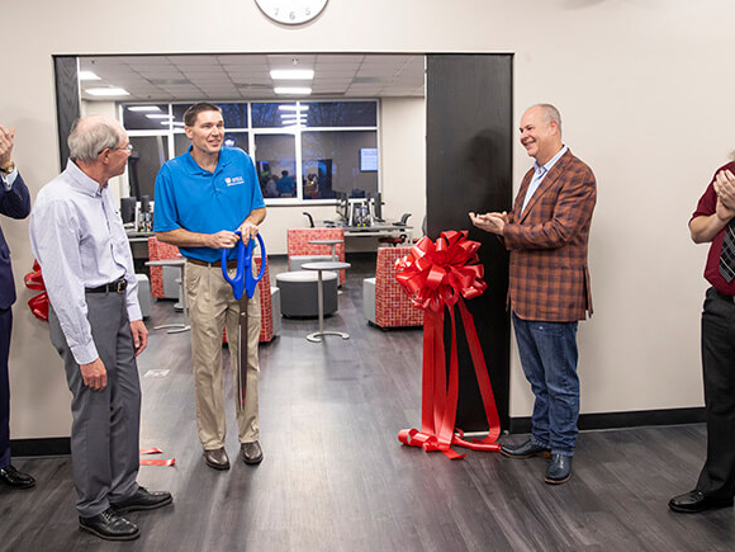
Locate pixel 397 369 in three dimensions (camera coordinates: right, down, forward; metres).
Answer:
(0.23, 0.73, 5.31)

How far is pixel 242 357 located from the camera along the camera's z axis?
11.5 feet

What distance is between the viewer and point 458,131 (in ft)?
12.3

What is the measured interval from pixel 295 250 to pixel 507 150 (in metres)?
5.61

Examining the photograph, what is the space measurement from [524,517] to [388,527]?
0.59 m

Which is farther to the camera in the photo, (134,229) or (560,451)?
(134,229)

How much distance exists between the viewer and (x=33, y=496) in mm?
3210

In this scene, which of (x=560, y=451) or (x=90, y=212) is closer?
(x=90, y=212)

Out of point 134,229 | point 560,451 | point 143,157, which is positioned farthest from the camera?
point 143,157

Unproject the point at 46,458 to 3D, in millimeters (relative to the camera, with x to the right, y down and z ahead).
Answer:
(-1729, 983, 3679)

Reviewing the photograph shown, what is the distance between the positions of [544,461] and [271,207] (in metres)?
10.3

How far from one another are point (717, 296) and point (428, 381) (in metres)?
1.53

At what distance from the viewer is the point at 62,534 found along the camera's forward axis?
284cm

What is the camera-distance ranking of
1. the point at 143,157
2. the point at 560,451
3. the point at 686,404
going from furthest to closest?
the point at 143,157, the point at 686,404, the point at 560,451

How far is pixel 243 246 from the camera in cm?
341

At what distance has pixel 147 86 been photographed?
11287 millimetres

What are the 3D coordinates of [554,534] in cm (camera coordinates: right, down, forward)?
(76, 105, 275)

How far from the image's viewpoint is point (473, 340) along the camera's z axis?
12.1ft

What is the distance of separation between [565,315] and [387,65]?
730 cm

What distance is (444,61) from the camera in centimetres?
369

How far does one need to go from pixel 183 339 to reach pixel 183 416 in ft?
7.45

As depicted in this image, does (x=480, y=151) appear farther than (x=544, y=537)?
Yes

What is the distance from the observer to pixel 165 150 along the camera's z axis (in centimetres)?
1354
